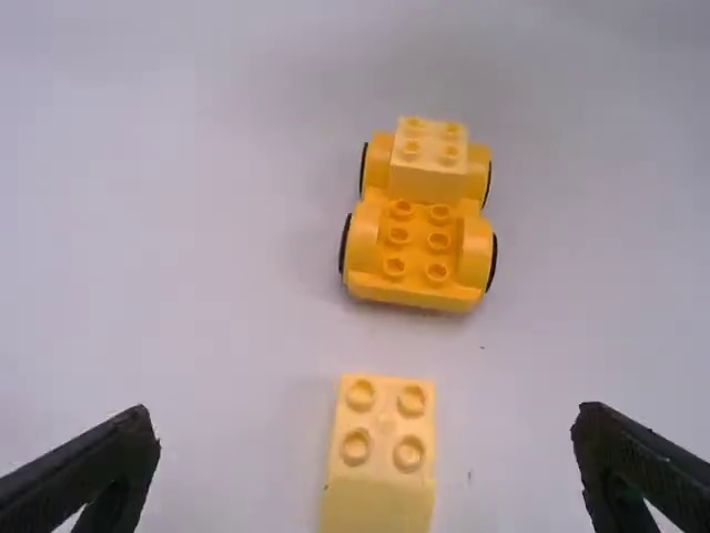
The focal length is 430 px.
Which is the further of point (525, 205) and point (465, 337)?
point (525, 205)

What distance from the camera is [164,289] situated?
18.1 centimetres

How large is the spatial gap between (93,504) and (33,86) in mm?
288

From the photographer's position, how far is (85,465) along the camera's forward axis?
7.1cm

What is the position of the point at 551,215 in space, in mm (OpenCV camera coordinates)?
(93, -27, 215)

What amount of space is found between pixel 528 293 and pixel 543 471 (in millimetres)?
72

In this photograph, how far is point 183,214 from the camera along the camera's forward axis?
0.21 meters

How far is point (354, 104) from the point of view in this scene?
10.46 inches

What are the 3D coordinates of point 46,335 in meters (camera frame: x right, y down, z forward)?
(-0.124, 0.025, 0.167)

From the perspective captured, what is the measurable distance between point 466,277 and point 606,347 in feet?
0.22

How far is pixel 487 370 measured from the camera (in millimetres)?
165

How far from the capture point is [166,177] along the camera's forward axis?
8.73 inches

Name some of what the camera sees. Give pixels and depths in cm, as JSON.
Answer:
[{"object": "light yellow block", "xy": [429, 163], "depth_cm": 17.6}]

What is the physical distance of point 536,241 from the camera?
20.5 cm

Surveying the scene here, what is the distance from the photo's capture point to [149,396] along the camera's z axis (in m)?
0.15

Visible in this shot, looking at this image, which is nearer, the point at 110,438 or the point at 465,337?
the point at 110,438

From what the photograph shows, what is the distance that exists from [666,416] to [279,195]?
0.19m

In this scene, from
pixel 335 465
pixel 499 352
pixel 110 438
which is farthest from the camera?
pixel 499 352
